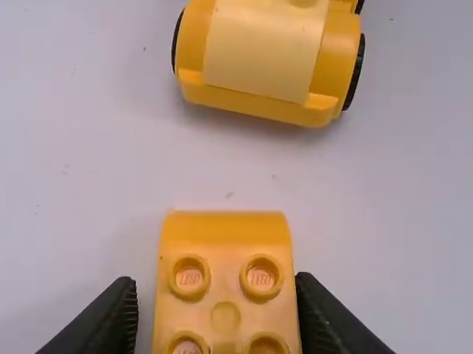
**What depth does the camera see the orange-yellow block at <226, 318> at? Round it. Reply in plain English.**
Along the camera's viewing axis, the orange-yellow block at <226, 318> is 0.08 meters out.

